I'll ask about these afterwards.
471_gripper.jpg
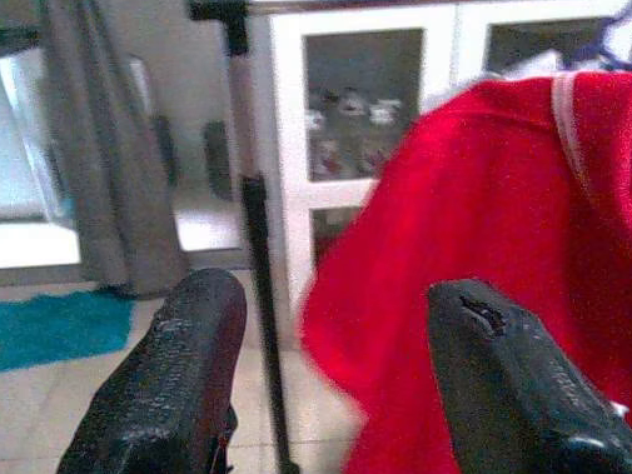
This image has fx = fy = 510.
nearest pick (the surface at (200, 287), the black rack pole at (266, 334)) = the surface at (200, 287)
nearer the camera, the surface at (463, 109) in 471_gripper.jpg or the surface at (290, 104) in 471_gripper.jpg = the surface at (463, 109) in 471_gripper.jpg
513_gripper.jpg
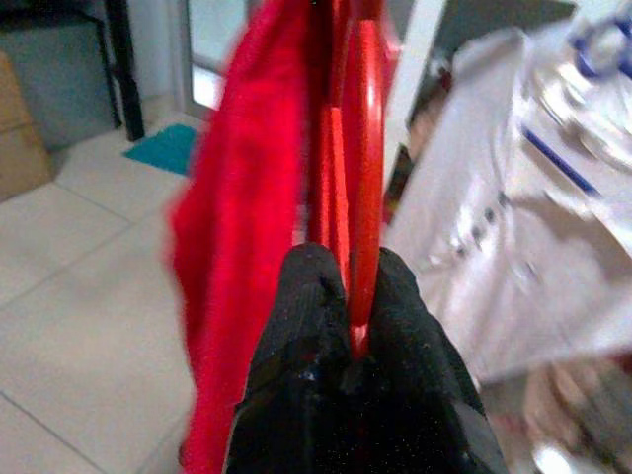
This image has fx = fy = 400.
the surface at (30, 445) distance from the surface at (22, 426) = 44 millimeters
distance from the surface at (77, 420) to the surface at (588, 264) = 880 millimeters
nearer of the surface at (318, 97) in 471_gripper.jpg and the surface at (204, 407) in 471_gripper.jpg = the surface at (204, 407) in 471_gripper.jpg
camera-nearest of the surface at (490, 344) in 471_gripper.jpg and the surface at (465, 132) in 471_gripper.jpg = the surface at (490, 344) in 471_gripper.jpg
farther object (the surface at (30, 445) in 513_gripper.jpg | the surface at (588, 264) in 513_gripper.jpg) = the surface at (30, 445) in 513_gripper.jpg
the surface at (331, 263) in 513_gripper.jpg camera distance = 77 millimeters
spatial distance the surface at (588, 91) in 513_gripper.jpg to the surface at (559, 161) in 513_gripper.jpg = 56 millimeters
